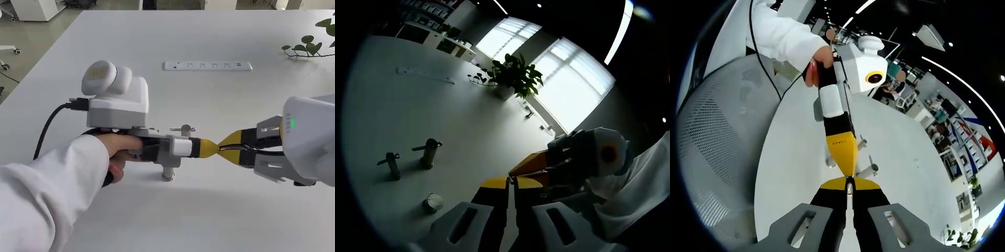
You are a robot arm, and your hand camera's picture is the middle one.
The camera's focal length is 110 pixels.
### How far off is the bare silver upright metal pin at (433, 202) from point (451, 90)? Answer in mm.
It's about 422 mm.

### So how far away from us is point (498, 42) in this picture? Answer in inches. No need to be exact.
Somewhere near 111 in.

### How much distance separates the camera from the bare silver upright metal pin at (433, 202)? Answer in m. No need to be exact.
That's 0.08 m.

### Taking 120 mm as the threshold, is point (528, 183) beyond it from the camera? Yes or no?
No.

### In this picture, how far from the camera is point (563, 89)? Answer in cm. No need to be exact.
Depth: 218 cm.

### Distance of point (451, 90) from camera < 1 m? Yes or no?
Yes.

